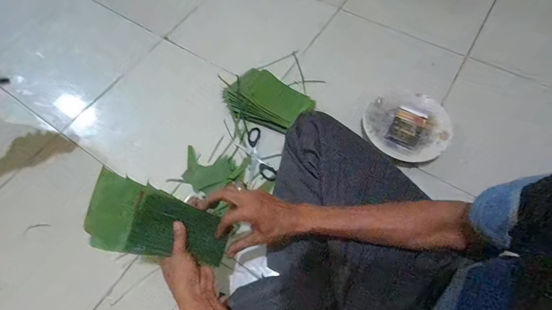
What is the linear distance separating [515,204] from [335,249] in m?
0.263

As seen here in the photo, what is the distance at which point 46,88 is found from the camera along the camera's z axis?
815 millimetres

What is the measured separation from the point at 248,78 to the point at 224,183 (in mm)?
302

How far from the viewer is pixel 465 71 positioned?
83.6cm

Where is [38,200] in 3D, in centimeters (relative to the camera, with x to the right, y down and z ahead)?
(-56.3, 10.7, 66.6)

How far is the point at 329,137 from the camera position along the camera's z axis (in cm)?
57.2

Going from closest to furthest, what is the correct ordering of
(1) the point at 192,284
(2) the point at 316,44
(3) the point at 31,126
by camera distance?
(1) the point at 192,284
(3) the point at 31,126
(2) the point at 316,44

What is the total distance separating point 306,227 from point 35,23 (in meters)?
1.075

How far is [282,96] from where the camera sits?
28.37 inches

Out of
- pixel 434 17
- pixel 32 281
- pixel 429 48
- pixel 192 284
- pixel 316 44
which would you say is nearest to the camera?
pixel 192 284

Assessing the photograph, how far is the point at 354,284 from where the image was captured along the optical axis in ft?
1.491

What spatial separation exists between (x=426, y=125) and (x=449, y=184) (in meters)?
0.143

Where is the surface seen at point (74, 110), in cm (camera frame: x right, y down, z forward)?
(-57.1, -12.5, 79.7)

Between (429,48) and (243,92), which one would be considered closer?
(243,92)

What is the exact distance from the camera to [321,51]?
1.064m

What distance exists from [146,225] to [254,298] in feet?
0.721

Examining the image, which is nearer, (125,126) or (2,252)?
(2,252)

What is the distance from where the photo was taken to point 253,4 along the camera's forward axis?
102.0cm

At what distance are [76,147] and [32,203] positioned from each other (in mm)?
158

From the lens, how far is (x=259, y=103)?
720 millimetres

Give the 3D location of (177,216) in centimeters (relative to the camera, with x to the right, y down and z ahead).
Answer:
(-15.8, 9.9, 45.2)

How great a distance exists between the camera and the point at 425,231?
0.423 metres

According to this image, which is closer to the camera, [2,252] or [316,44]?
[2,252]
